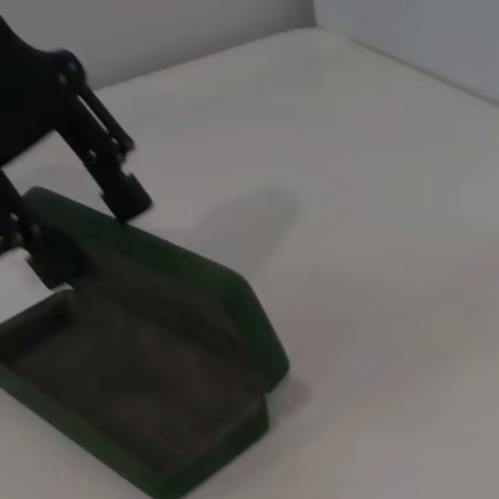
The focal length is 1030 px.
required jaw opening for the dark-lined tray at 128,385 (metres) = 0.101
